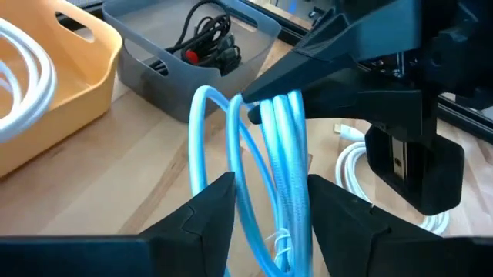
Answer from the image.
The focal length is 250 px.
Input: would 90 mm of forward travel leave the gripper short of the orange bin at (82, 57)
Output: Yes
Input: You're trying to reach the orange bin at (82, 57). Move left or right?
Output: Left
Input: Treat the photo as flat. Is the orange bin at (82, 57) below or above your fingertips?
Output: Above
